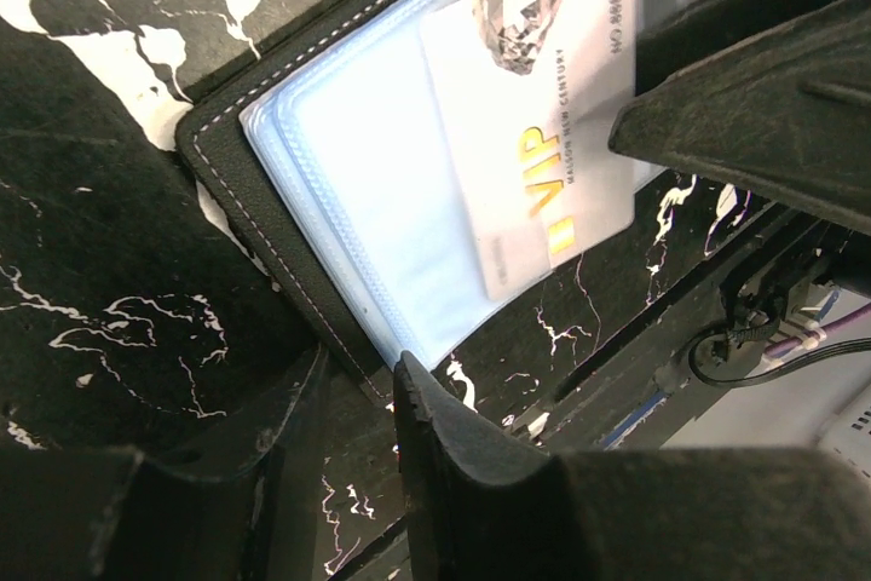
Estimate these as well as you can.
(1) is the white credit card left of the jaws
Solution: no
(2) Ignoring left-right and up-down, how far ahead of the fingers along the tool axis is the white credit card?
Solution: approx. 1.5 in
